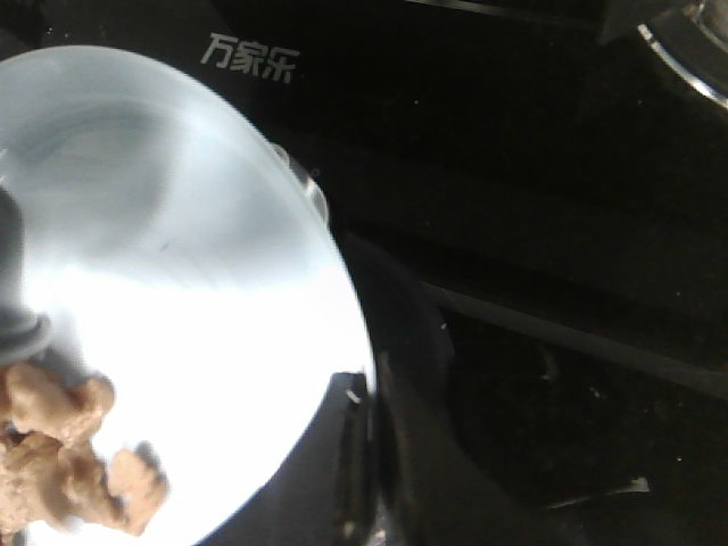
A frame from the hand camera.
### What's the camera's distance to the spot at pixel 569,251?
Roughly 7.8 inches.

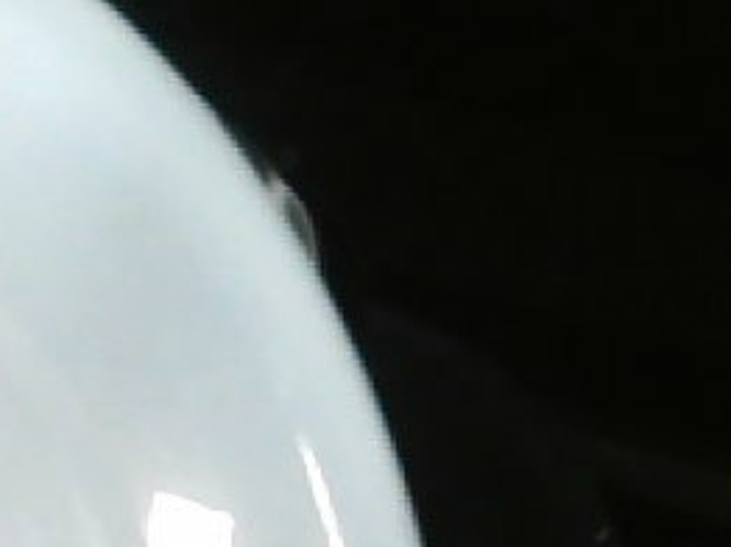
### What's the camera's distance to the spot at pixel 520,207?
Roughly 8.6 inches.

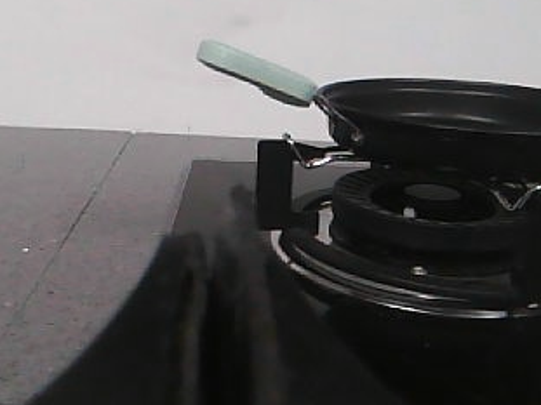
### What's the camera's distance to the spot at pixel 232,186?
Roughly 24.1 inches.

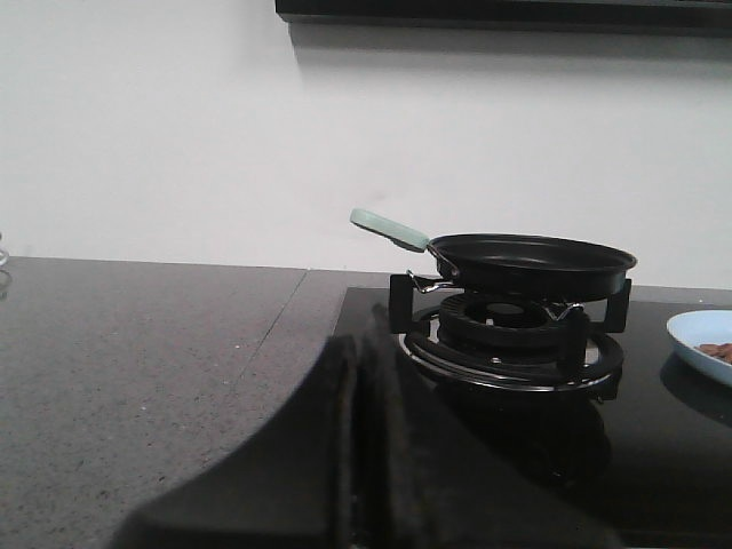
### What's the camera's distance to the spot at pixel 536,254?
Roughly 21.1 inches.

